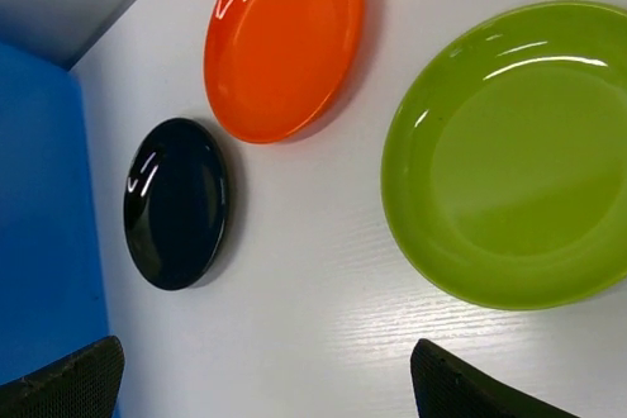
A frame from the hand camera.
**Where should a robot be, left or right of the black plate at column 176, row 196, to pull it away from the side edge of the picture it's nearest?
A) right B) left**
A)

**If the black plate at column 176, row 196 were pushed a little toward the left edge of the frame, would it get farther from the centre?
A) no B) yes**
B)

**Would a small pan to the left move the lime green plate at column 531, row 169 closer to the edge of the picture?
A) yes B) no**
A)

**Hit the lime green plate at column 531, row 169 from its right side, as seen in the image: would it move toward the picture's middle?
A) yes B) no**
A)

